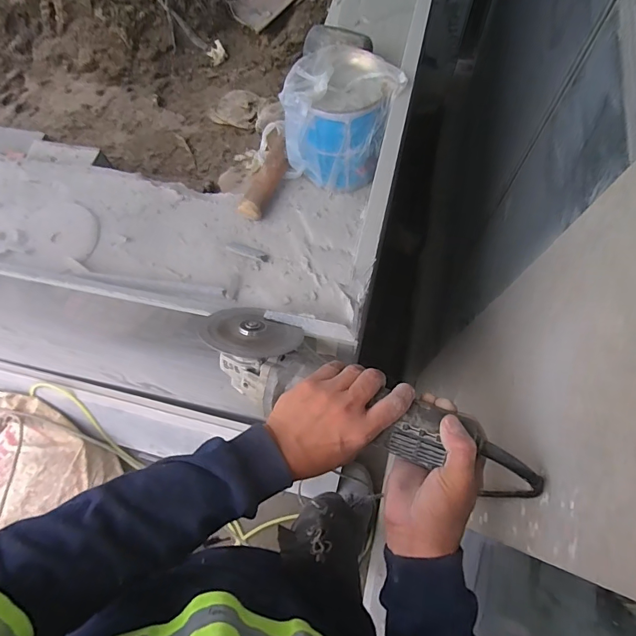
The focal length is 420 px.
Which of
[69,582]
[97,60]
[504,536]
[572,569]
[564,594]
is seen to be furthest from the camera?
[97,60]

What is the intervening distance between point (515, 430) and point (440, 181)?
118.5 cm

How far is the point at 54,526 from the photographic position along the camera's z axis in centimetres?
29.2

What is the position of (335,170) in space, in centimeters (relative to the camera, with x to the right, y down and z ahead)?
(2.2, -18.4, 51.8)

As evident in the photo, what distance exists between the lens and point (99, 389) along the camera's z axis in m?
1.302

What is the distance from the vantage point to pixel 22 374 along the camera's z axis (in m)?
1.308

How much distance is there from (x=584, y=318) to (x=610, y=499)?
15.8 cm

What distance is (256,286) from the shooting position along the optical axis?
510mm

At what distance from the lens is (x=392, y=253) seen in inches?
59.40

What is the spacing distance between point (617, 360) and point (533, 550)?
0.191 metres

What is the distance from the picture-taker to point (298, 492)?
1.163 meters

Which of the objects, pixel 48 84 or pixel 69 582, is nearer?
pixel 69 582

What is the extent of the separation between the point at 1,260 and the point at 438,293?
3.542ft

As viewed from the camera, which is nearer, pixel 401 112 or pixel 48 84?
pixel 401 112

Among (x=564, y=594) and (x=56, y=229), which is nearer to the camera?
(x=564, y=594)

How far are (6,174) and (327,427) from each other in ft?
1.967

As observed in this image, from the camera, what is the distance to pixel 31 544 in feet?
0.908

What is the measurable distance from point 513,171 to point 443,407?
606mm

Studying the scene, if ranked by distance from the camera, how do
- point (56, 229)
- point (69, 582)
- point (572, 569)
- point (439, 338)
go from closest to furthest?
point (69, 582), point (572, 569), point (56, 229), point (439, 338)

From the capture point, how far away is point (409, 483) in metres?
0.380

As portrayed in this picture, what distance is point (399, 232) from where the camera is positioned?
1502 millimetres

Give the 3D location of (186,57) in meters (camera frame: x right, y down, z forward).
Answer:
(-0.284, -0.562, 0.896)

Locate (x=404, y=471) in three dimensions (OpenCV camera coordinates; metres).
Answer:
(0.081, 0.144, 0.389)
